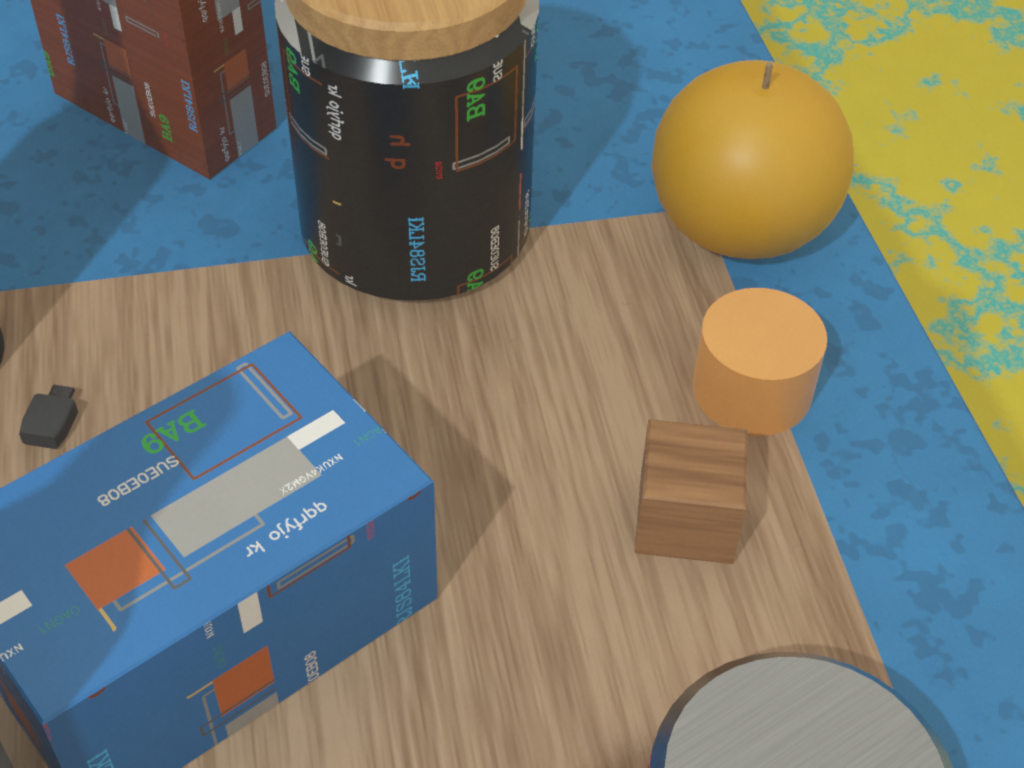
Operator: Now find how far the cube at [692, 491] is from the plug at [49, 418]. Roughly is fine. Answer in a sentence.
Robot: I'd say 221 mm.
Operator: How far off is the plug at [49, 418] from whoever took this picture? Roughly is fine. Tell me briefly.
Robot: About 524 mm.
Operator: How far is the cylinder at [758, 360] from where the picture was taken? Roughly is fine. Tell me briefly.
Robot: Close to 518 mm.
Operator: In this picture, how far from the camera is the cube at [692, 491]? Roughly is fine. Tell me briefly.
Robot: Approximately 479 mm.
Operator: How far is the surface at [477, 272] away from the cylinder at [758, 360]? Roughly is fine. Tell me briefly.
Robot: Estimated: 112 mm.
